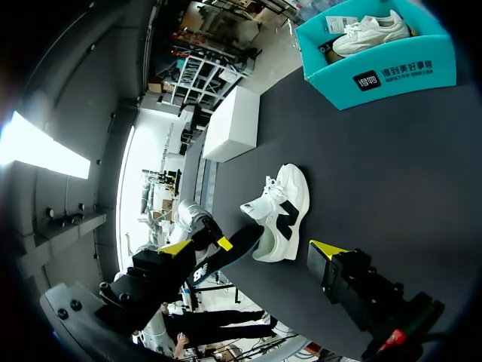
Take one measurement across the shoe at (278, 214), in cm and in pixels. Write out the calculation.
Physical size ≈ 25.0 cm
Opposite edges: (268, 176), (290, 259)
Size in pixels = √((290 − 268)² + (259 − 176)²) = 86 px
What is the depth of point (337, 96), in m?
0.30
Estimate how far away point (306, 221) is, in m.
0.42
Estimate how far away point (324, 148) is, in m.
0.40
